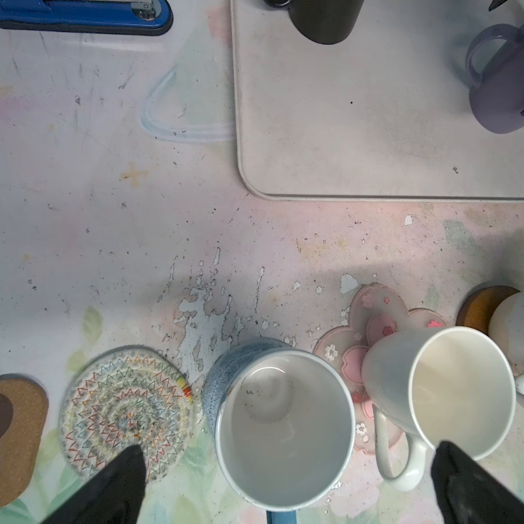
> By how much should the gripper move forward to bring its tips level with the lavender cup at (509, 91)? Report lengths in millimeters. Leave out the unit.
300
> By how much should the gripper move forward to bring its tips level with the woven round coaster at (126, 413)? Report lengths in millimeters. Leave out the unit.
116
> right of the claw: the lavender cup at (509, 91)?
yes
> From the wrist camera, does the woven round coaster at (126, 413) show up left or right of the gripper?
left
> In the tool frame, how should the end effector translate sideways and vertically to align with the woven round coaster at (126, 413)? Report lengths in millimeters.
left 133, down 113
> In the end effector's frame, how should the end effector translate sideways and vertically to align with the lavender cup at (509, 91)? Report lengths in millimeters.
right 239, up 118
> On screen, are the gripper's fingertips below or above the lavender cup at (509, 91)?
below
